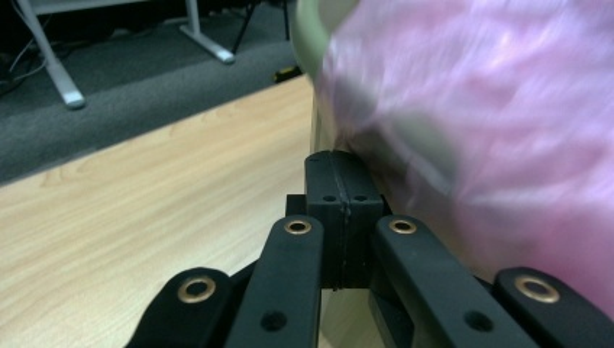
Prompt: Looking at this photo, what's the depth of point (45, 115)? Answer in centimetres. Answer in a sentence.
Response: I'd say 129 centimetres.

Prompt: camera to point (158, 70) distance pls
Answer in centimetres. Tell me briefly.
Response: About 163 centimetres from the camera.

Prompt: Find the distance between point (501, 122) and the camera. Answer in centimetres. Tell me briefly.
Response: Depth: 8 centimetres.

